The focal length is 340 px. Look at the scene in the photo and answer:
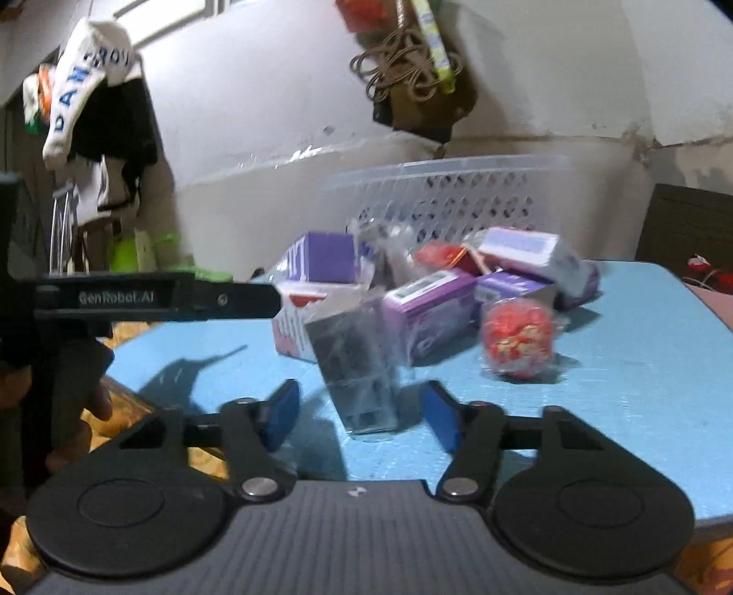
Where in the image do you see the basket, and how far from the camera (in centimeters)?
[458,192], 31.5 centimeters

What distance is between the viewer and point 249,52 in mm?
912

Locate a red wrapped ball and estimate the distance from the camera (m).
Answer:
(517, 337), 0.164 m

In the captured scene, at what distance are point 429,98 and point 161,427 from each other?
85.4 cm

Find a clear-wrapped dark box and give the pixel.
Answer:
[355,366]

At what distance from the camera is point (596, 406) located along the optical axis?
0.140 metres

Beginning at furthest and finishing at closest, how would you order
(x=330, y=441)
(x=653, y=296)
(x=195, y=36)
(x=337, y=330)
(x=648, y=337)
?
(x=195, y=36)
(x=653, y=296)
(x=648, y=337)
(x=330, y=441)
(x=337, y=330)

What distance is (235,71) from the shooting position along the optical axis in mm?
941

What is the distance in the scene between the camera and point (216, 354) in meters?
0.267

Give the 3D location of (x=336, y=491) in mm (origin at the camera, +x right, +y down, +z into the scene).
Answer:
(-5, 34, 56)

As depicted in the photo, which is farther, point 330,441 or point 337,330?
point 330,441

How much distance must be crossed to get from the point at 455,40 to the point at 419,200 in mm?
936

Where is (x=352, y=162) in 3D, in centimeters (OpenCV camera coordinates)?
(-3.3, -45.7, 102.4)

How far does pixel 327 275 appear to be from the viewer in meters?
0.247

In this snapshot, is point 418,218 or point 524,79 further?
point 524,79

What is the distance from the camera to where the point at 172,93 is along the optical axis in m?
0.977

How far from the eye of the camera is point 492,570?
0.035 metres

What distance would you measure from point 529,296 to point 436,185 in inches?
6.70

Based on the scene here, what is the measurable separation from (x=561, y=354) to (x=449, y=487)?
0.176m

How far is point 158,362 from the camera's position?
0.265 meters
